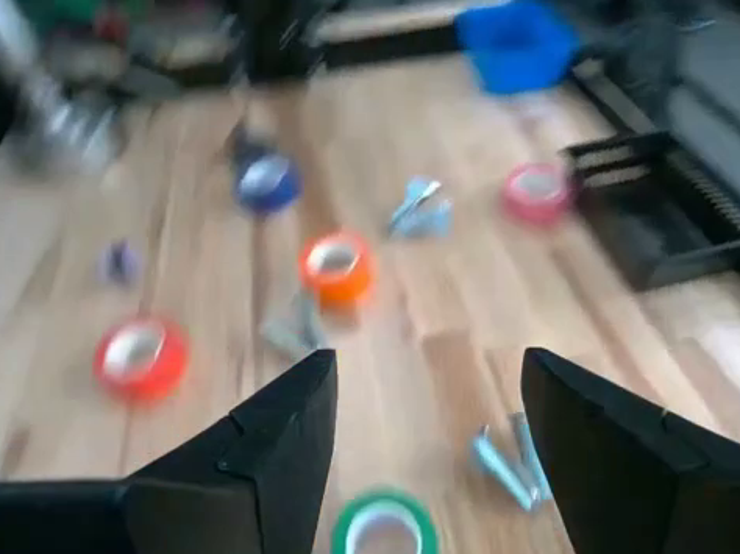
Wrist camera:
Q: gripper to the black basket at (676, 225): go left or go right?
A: right
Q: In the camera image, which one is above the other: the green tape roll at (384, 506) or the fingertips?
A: the fingertips
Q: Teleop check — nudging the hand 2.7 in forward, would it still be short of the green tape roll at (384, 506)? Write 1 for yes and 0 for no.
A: 1
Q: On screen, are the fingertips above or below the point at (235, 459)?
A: above
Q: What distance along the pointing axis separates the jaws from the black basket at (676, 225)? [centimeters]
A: approx. 35.6 cm
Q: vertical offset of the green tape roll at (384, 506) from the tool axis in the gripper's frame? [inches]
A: 6.8 in down
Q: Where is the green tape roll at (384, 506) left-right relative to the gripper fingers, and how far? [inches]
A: 0.5 in left
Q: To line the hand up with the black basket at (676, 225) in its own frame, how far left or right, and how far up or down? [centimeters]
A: 25.7 cm right, 5.9 cm down
